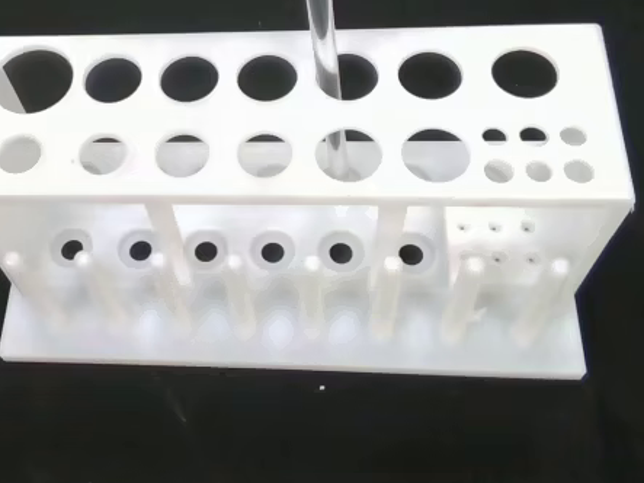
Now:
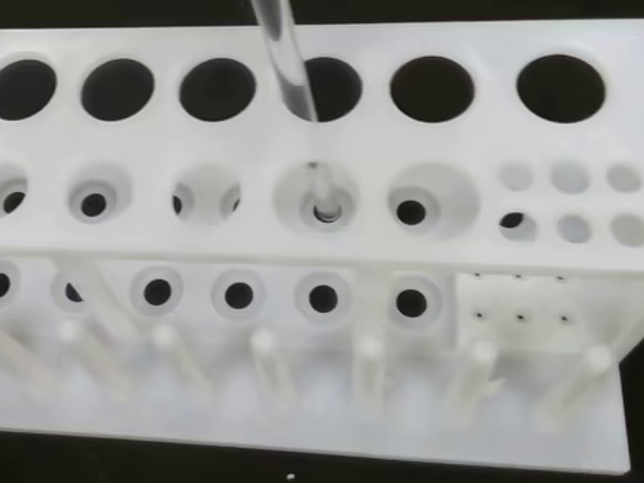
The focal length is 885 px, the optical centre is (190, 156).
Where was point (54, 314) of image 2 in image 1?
[122, 270]
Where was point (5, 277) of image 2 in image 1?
[78, 243]
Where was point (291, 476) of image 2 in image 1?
[322, 387]
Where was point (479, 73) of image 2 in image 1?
[463, 63]
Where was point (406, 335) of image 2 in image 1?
[409, 277]
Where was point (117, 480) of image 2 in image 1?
[180, 397]
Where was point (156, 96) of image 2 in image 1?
[220, 83]
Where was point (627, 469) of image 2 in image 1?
[584, 372]
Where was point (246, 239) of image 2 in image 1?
[297, 184]
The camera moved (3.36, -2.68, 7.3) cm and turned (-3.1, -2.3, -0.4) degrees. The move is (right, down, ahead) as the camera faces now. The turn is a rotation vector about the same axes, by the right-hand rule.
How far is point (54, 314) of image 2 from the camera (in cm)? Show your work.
Same point in image 1: (122, 270)
Lens distortion: small
Corrected for the turn = (122, 270) rotated by (3.1, 2.3, 0.4) degrees = (157, 221)
Disparity in x = 157 − 54 = 103 px
Pixels from centre = 157 − 190 = -33 px
Depth = (focal length × move right − pixels from centre × move ahead) / disparity = (885 × 3.36 − (-33) × 7.3) / 103 = (2973.6 − (-240.9)) / 103 = 3214.5 / 103 = 31.2 cm
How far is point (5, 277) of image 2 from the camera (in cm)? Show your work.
Same point in image 1: (78, 243)
Lens distortion: small
Corrected for the turn = (78, 243) rotated by (3.1, 2.3, 0.4) degrees = (114, 194)
Disparity in x = 114 − 5 = 109 px
Pixels from centre = 114 − 190 = -76 px
Depth = (focal length × move right − pixels from centre × move ahead) / disparity = (885 × 3.36 − (-76) × 7.3) / 109 = (2973.6 − (-554.8)) / 109 = 3528.4 / 109 = 32.4 cm
